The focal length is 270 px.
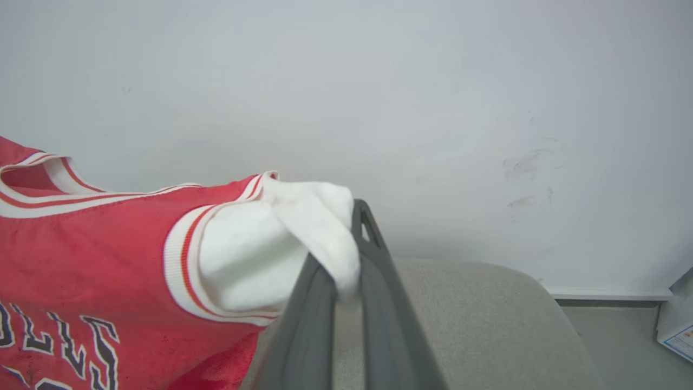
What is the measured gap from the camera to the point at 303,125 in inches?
18.69

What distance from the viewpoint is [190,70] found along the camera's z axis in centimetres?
43.3

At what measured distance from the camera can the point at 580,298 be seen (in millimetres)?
663

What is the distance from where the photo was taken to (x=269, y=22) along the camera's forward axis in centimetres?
38.7

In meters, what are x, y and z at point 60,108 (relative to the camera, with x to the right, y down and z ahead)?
(-0.555, -0.162, 0.484)

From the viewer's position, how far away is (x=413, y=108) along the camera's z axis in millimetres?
444

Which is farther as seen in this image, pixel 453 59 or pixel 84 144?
pixel 84 144

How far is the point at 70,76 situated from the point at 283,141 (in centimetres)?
40.0

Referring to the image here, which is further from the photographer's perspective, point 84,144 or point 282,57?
point 84,144

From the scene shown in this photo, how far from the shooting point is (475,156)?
0.485 m

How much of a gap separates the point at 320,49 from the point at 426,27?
159mm

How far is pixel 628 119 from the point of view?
0.423 m

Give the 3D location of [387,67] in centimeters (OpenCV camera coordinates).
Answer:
(6.7, -19.5, 41.2)

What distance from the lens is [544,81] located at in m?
0.403

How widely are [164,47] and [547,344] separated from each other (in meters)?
0.721

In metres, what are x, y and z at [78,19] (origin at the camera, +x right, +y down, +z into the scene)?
(-0.431, -0.279, 0.396)

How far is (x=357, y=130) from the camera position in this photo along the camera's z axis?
1.553 ft

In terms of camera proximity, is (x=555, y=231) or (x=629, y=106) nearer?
(x=629, y=106)

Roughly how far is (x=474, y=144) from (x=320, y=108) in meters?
0.281

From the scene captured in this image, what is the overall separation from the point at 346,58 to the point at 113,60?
1.307ft

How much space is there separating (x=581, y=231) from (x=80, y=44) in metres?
1.040
